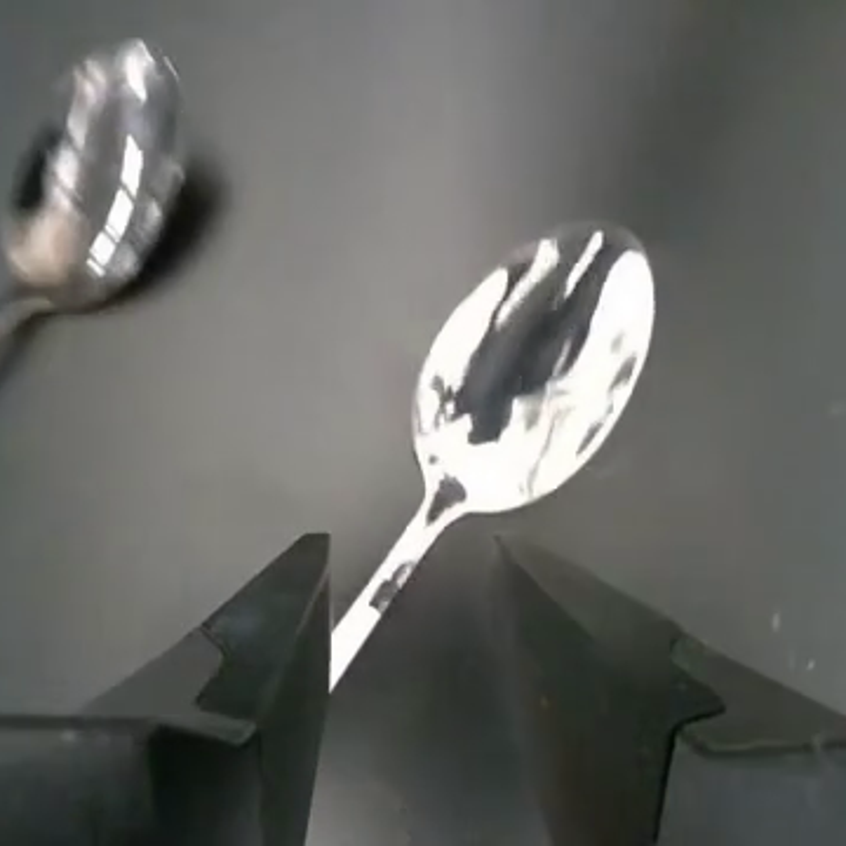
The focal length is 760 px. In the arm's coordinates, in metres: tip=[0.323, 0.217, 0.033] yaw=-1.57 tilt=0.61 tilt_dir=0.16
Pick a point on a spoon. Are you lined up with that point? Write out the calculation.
Spoon: pixel (548, 412)
Going straight down, the gripper lands at: (413, 578)
Gap right in the picture ≈ 0.026 m
Gap up in the picture ≈ 0.030 m
Picture right, in the arm's axes = (cos(yaw), sin(yaw)) = (cos(-1.57), sin(-1.57)) = (0.001, -1.000)
Picture up, in the arm's axes = (-sin(yaw), cos(yaw)) = (1.000, 0.001)
Move = gap right · picture right + gap up · picture up = 0.026 · (0.001, -1.000) + 0.030 · (1.000, 0.001) = (0.030, -0.026) m
New position = tip + move = (0.323, 0.217) + (0.030, -0.026) = (0.353, 0.191) m
Length of the move = √(0.030² + (-0.026)²) = 0.040 m
Lined up (within 0.02 m)? 0.040 ≥ 0.02, so no
